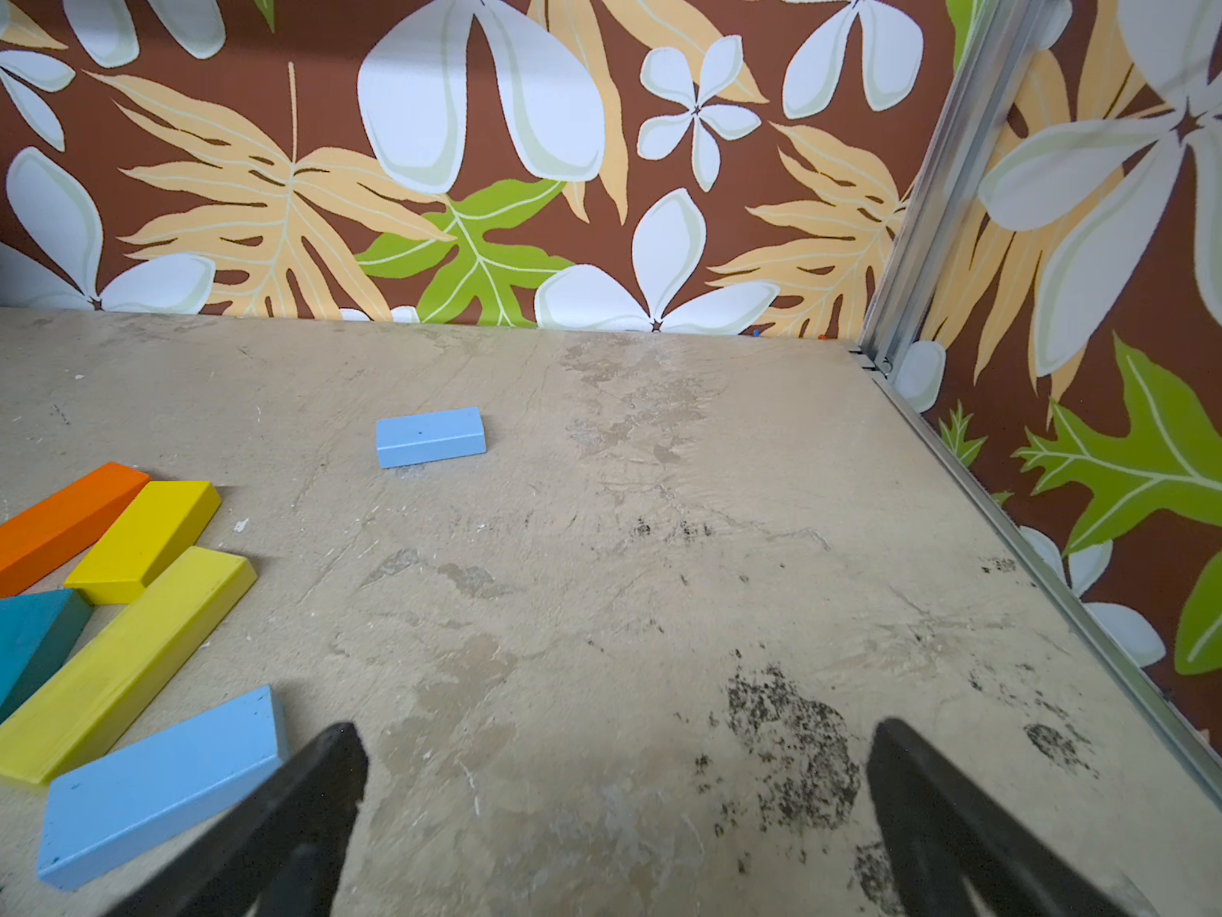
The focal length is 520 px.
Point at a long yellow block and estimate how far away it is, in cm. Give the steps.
Pixel: (87, 704)
Endpoints: (88, 643), (147, 705)
Size in pixels = sqrt((147 - 88)^2 + (705 - 643)^2) = 86 px
Physical size: about 3.3 cm
Depth = focal length * physical size / size in pixels = 520 * 3.3 / 86 = 20.0 cm
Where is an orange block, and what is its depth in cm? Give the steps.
Pixel: (11, 558)
Endpoints: (4, 523), (37, 581)
Size in pixels = sqrt((37 - 4)^2 + (581 - 523)^2) = 67 px
Physical size: about 3.1 cm
Depth = focal length * physical size / size in pixels = 520 * 3.1 / 67 = 24.1 cm
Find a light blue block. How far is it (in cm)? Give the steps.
Pixel: (122, 804)
Endpoints: (134, 744), (180, 832)
Size in pixels = sqrt((180 - 134)^2 + (832 - 744)^2) = 99 px
Physical size: about 3.2 cm
Depth = focal length * physical size / size in pixels = 520 * 3.2 / 99 = 16.8 cm
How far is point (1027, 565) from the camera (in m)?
0.278
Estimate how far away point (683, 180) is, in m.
0.434
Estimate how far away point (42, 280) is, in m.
0.446
